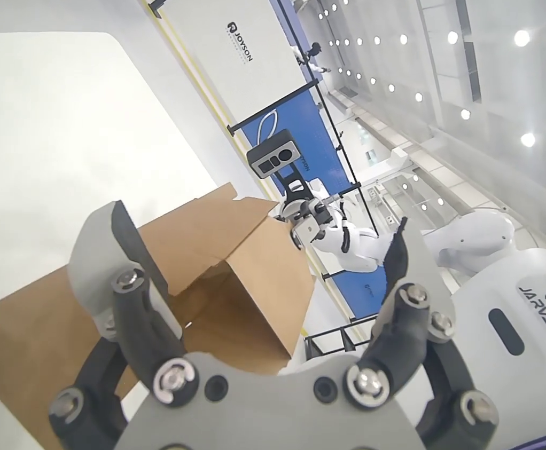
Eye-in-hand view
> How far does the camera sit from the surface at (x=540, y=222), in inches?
169.5
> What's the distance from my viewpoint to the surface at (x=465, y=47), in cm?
426.0
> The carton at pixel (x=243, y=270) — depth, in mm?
169
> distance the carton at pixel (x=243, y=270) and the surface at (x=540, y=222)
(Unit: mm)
6367
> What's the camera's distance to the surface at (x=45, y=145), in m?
0.301
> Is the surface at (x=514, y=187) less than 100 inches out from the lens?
No
